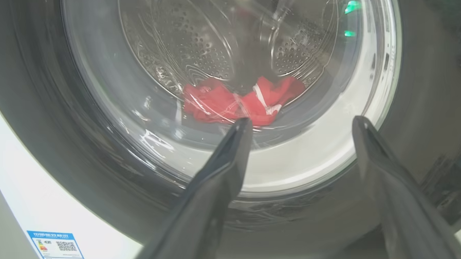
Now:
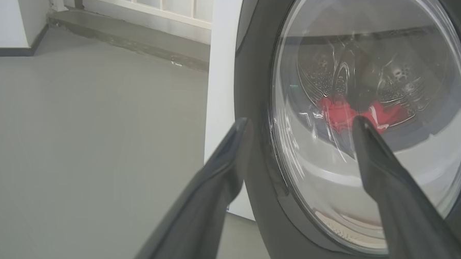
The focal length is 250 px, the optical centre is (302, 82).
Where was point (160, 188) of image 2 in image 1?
out of view
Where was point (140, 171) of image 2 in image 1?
out of view
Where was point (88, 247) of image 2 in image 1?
out of view
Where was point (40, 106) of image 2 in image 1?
out of view
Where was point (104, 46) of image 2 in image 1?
out of view
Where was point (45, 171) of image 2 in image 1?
out of view
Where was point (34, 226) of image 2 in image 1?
out of view
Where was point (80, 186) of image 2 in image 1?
out of view
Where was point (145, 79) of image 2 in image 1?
out of view
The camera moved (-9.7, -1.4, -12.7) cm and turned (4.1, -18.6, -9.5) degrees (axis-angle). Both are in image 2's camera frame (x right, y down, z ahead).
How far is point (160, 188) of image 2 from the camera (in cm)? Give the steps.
Match in image 1: out of view, so can't triangulate
Estimated depth ~ 63.7 cm
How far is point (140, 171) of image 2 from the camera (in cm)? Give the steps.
Match in image 1: out of view, so can't triangulate
Estimated depth ~ 66.9 cm
